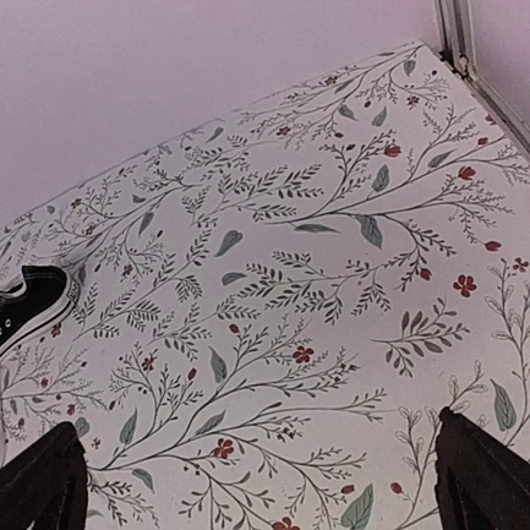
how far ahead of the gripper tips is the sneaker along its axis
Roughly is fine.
10 inches

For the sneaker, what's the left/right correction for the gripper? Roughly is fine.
left by 10 inches

